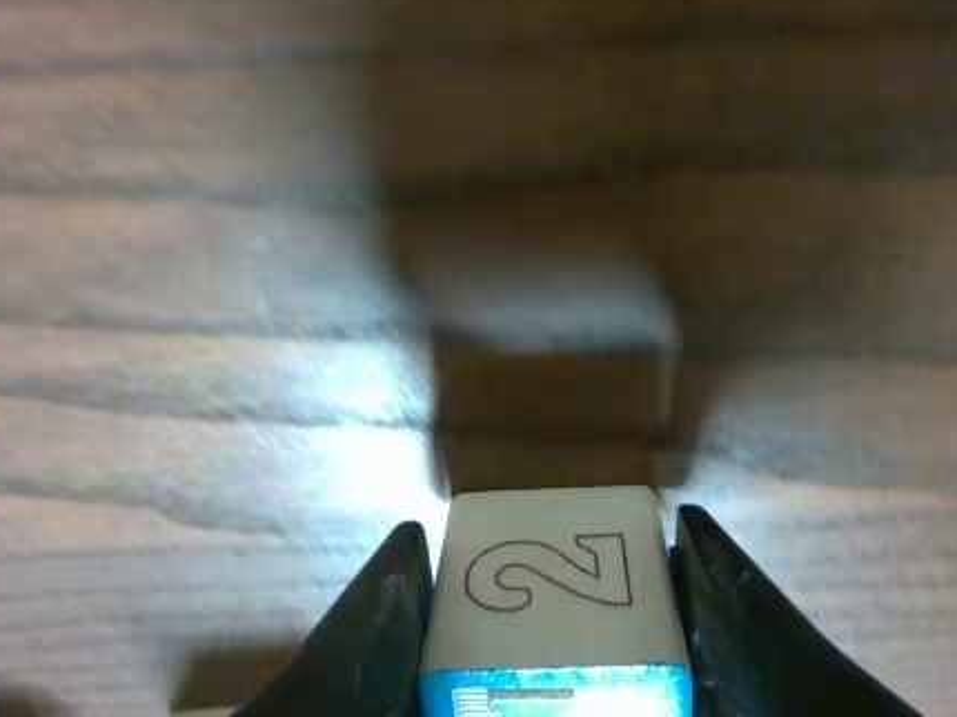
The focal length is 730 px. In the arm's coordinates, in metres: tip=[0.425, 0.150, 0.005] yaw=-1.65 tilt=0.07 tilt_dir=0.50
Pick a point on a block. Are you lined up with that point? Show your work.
Block: pixel (553, 635)
Going straight down, the gripper lands at: (532, 578)
Gap right in the picture ≈ 0.003 m
Gap up in the picture ≈ 0.005 m, ignoring height (the point only appears below the landing spot because of the viewpoint)
Picture right, in the arm's axes = (cos(yaw), sin(yaw)) = (cos(-1.65), sin(-1.65)) = (-0.079, -0.997)
Picture up, in the arm's axes = (-sin(yaw), cos(yaw)) = (0.997, -0.079)
Move = gap right · picture right + gap up · picture up = 0.003 · (-0.079, -0.997) + 0.005 · (0.997, -0.079) = (0.005, -0.003) m
Goal = tip + move = (0.425, 0.150) + (0.005, -0.003) = (0.430, 0.147) m
Distance to move = √(0.005² + (-0.003)²) = 0.006 m
Lined up (within 0.02 m)? 0.006 < 0.02, so yes
